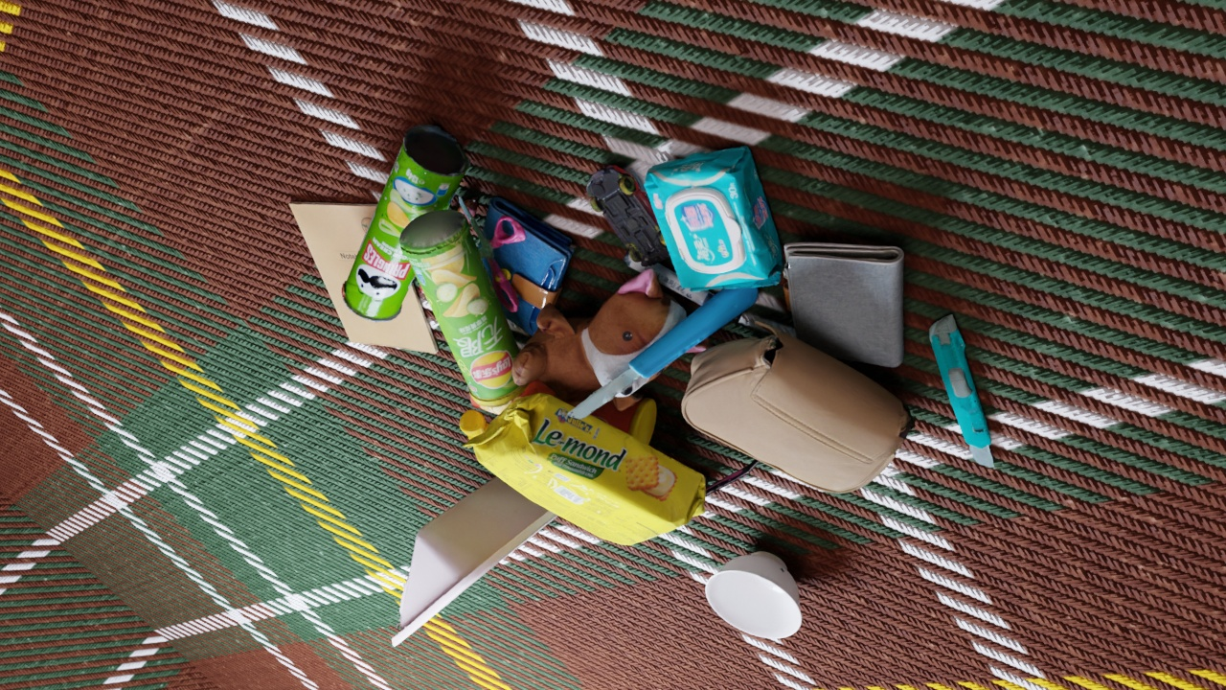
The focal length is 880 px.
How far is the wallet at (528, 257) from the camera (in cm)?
94.2
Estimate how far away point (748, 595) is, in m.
1.030
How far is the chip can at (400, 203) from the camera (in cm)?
94.2
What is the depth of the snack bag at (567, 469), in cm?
95.5
